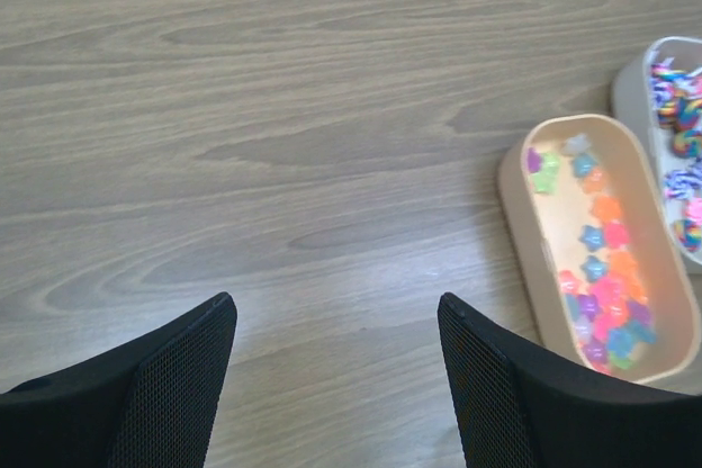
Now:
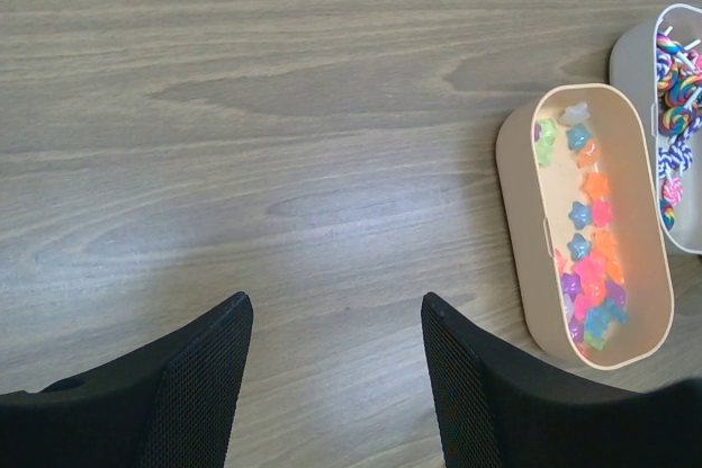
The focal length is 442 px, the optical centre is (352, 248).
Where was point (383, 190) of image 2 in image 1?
[392, 223]
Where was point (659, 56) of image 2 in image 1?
[656, 85]
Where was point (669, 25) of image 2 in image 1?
[668, 56]
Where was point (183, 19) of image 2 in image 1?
[222, 97]
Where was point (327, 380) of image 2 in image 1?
[346, 395]
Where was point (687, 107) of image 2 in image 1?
[700, 129]
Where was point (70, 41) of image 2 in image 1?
[138, 121]
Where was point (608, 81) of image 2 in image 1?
[608, 112]
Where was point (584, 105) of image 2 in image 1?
[582, 135]
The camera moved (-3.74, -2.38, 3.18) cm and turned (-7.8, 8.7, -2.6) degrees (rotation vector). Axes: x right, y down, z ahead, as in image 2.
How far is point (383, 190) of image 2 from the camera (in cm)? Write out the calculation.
Match in image 1: (392, 223)
Lens distortion: small
With the camera's turn undone = (392, 223) rotated by (7.8, -8.7, 2.6) degrees = (327, 162)
Disparity in x = 327 - 383 = -56 px
Pixels from centre = 327 - 352 = -25 px
Depth = (focal length * move right - pixels from centre * move ahead) / disparity = (442 * (-3.74) - (-25) * 3.18) / (-56) = (-1653.08 - (-79.5)) / (-56) = -1573.58 / (-56) = 28.1 cm
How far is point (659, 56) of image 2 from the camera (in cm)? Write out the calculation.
Match in image 1: (656, 85)
Lens distortion: small
With the camera's turn undone = (656, 85) rotated by (7.8, -8.7, 2.6) degrees = (587, 43)
Disparity in x = 587 - 659 = -72 px
Pixels from centre = 587 - 352 = 235 px
Depth = (focal length * move right - pixels from centre * move ahead) / disparity = (442 * (-3.74) - 235 * 3.18) / (-72) = (-1653.08 - 747.3) / (-72) = -2400.38 / (-72) = 33.3 cm
